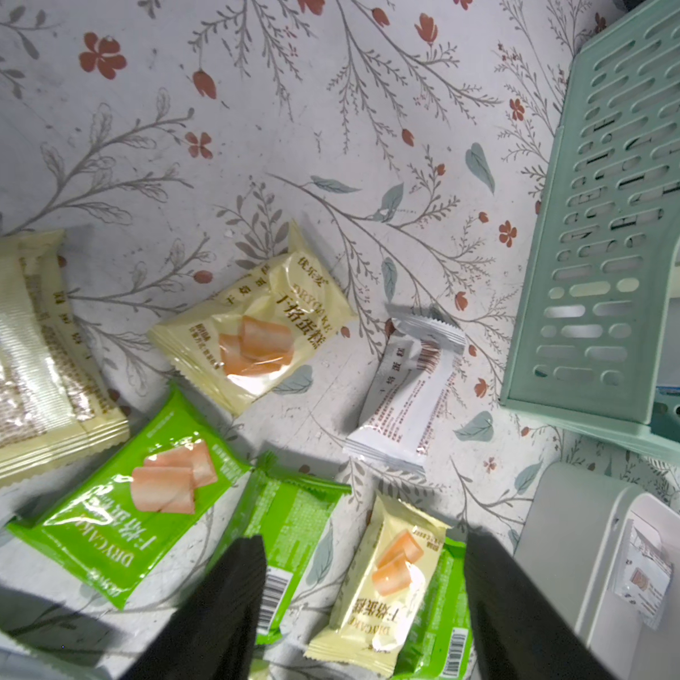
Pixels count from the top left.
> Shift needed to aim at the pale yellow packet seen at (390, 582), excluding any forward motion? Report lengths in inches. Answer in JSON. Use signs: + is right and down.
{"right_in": 0.7, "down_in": 4.3}
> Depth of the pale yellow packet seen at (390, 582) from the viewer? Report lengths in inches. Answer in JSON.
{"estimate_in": 7.9}
